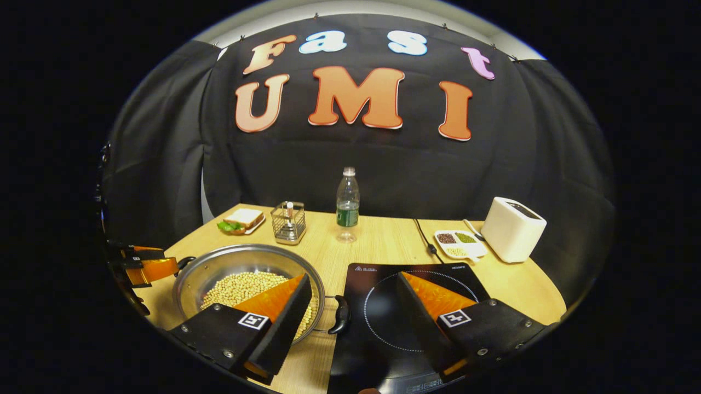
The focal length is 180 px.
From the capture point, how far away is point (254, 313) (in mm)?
72

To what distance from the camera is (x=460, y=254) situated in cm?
41.5

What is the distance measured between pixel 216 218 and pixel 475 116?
1208mm

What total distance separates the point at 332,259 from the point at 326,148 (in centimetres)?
48.2

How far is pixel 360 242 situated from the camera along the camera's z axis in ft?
1.692

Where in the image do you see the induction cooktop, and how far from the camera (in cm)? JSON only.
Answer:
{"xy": [383, 310], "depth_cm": 22.2}

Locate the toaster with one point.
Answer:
(512, 229)

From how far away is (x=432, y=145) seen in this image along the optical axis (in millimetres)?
637

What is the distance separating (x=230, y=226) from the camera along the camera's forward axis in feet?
1.496

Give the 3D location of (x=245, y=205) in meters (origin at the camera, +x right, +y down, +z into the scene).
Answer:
(-0.512, 0.024, 0.731)

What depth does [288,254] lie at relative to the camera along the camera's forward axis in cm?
31.3

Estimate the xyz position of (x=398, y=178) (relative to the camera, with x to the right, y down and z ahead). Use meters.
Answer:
(0.193, -0.105, 0.705)

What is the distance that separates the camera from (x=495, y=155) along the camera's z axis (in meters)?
0.604

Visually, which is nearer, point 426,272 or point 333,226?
point 426,272

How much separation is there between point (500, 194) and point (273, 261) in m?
1.005

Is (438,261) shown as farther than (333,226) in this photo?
No

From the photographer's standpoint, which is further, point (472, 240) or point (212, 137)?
point (212, 137)

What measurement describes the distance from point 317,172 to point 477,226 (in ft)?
2.372

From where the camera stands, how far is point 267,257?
31.6 centimetres
